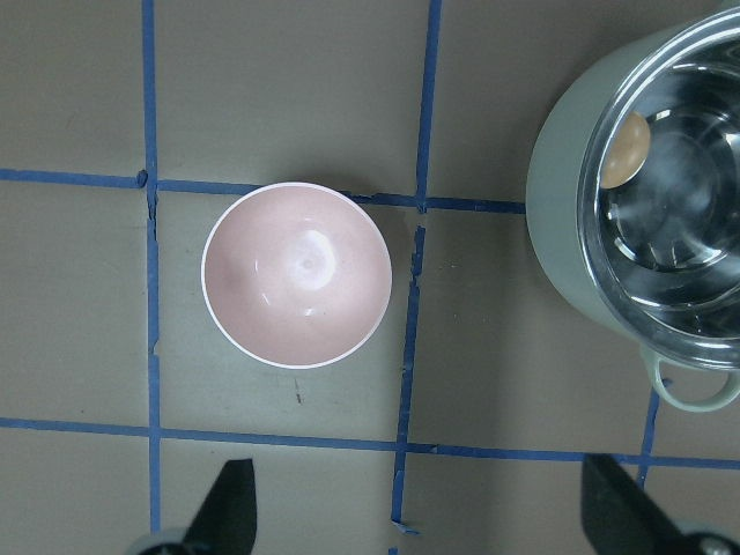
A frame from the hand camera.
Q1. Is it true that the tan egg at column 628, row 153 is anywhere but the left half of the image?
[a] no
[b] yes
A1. b

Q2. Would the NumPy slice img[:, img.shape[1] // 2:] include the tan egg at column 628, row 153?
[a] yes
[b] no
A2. a

